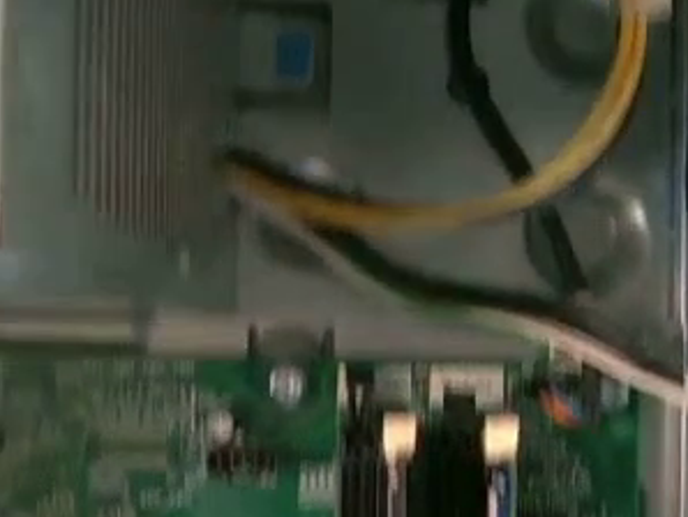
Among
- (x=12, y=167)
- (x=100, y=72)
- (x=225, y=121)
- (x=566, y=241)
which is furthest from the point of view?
(x=566, y=241)

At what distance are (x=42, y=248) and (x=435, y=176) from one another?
0.501 feet

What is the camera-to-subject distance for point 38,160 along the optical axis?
0.073 meters

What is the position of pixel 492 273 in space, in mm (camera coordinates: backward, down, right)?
(-216, 4, 35)

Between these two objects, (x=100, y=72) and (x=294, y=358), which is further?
(x=294, y=358)

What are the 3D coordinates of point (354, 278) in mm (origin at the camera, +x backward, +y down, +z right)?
(-198, 4, 2)

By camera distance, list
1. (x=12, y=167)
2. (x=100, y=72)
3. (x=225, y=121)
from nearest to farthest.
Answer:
1. (x=12, y=167)
2. (x=100, y=72)
3. (x=225, y=121)

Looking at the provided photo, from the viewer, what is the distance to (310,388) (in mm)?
204

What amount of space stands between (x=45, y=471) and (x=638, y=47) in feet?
0.489

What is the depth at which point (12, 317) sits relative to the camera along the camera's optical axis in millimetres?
210

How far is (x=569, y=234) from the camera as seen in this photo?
8.58 inches

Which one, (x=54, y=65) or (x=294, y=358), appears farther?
(x=294, y=358)

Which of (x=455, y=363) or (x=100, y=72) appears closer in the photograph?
(x=100, y=72)

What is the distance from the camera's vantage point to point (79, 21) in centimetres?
8.5

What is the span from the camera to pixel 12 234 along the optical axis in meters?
0.067

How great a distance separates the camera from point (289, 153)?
21.9 centimetres

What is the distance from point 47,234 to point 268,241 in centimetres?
14.2

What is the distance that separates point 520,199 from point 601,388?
0.059m

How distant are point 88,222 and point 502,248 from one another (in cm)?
14.3

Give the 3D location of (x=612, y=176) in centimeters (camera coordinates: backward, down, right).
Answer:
(-21.9, -1.9, 6.4)

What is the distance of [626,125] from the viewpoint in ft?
0.723

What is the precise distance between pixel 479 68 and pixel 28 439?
135 millimetres

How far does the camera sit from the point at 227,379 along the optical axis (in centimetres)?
20.4
